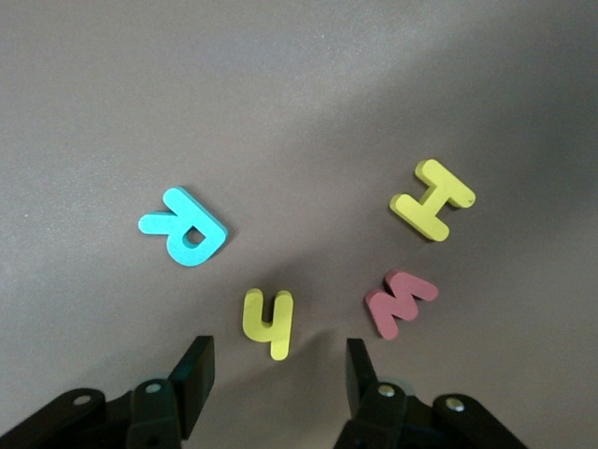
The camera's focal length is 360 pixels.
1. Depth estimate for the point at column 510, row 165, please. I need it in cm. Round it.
approximately 18 centimeters
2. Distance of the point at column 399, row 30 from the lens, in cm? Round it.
approximately 16 centimeters
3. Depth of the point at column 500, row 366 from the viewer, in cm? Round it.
approximately 20 centimeters
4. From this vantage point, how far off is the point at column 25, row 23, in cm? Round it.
approximately 15 centimeters
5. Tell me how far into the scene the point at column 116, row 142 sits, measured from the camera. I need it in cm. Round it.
approximately 16 centimeters
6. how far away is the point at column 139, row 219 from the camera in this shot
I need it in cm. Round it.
approximately 17 centimeters
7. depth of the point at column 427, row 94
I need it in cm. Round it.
approximately 17 centimeters
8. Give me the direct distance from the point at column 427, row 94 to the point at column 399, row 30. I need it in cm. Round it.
approximately 3 centimeters
